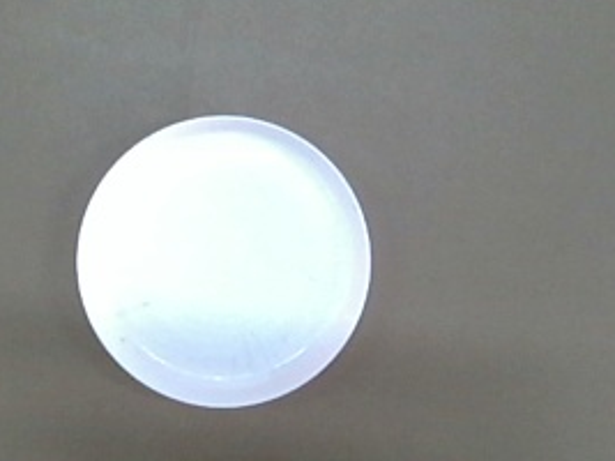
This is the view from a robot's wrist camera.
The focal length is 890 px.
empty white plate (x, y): (222, 263)
